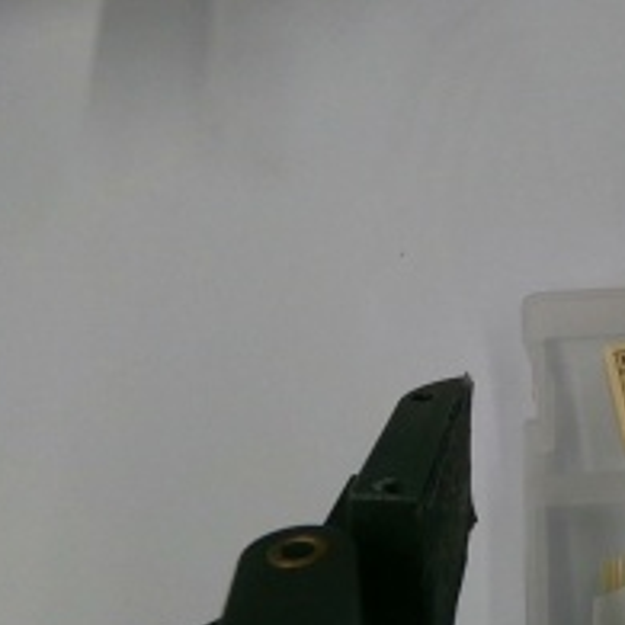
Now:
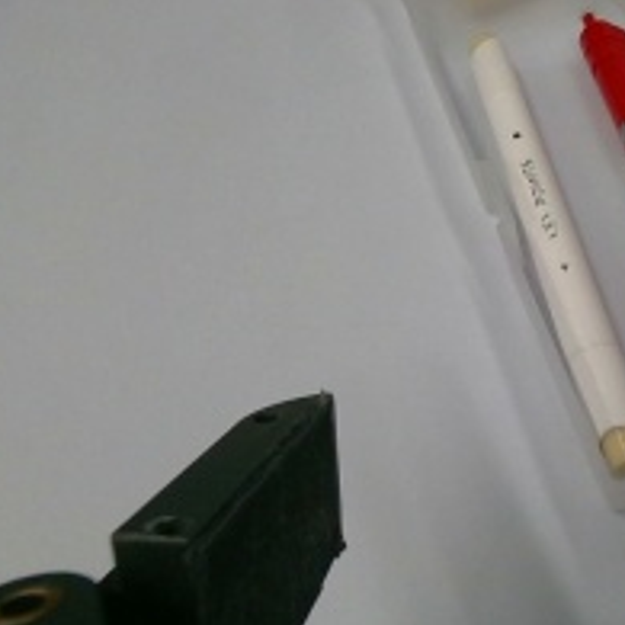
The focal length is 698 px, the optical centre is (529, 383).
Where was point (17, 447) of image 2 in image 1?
out of view
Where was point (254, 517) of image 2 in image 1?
on the gripper
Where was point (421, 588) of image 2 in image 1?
out of view
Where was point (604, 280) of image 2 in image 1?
out of view
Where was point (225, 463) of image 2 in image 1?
on the gripper
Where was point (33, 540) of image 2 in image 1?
out of view
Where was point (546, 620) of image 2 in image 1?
out of view
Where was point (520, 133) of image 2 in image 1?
out of view
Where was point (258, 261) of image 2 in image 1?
out of view
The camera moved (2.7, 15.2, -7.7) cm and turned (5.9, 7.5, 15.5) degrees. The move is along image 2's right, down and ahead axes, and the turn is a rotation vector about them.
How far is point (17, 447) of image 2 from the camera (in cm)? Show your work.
Match in image 1: out of view, so can't triangulate
Depth by eye ≈ 17.8 cm
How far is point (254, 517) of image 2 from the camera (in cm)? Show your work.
Match in image 1: it moves with the camera, so can't triangulate
Depth by eye ≈ 7.3 cm
